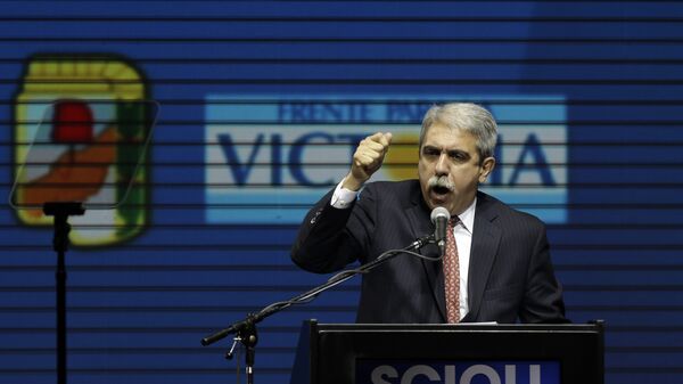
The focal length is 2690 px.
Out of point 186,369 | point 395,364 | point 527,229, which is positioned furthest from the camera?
point 186,369

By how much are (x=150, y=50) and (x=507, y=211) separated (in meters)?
7.88

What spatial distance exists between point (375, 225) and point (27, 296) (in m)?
7.85

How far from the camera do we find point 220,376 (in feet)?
59.5

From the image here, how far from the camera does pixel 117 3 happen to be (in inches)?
727

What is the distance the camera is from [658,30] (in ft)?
61.1

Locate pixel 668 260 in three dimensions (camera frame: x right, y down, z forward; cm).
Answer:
(225, 47, 1847)

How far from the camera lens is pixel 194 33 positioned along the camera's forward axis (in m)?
18.4

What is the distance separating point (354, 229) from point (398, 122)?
7.64 meters

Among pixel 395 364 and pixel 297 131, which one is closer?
pixel 395 364

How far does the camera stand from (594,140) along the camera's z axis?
1850 cm

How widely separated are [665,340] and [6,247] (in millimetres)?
4548

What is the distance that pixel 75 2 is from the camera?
18437 mm

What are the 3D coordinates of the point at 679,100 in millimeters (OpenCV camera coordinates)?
(2325, -627, 18531)

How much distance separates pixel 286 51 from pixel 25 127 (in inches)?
72.8

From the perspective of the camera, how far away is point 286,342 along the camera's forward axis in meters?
18.2

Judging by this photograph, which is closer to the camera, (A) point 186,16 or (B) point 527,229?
(B) point 527,229

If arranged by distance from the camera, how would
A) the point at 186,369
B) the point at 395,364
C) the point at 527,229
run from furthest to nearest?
1. the point at 186,369
2. the point at 527,229
3. the point at 395,364

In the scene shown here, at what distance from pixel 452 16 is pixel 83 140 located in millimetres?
2680

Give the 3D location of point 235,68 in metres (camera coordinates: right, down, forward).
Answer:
(-0.73, -0.84, 18.33)

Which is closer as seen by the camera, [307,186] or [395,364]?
[395,364]

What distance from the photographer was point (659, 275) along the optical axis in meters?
18.5

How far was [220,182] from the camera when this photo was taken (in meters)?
18.2
